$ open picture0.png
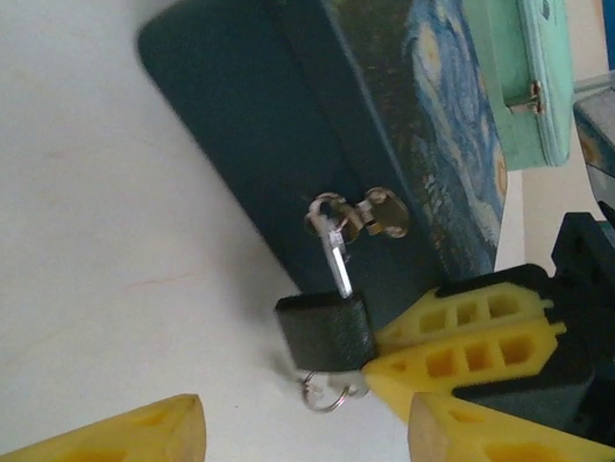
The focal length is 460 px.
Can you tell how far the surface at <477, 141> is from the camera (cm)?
22
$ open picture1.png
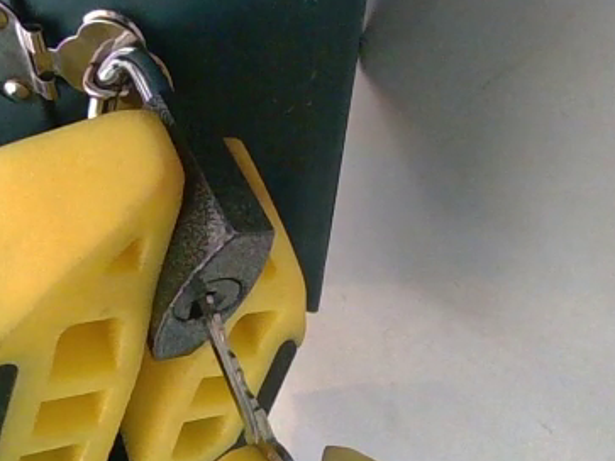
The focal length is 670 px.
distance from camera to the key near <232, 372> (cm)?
10
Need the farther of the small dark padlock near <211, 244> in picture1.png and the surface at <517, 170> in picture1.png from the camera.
surface at <517, 170> in picture1.png
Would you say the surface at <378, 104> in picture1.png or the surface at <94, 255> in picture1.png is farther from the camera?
surface at <378, 104> in picture1.png
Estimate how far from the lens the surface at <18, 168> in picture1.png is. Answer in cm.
9
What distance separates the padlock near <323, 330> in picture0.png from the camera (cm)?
15
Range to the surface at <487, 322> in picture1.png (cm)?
18
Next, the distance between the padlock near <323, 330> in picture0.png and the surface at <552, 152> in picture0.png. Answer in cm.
32
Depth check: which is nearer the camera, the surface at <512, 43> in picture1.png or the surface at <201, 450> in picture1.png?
surface at <201, 450> in picture1.png
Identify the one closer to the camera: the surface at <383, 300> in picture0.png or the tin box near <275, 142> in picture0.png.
tin box near <275, 142> in picture0.png
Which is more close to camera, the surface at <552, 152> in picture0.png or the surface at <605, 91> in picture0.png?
surface at <605, 91> in picture0.png
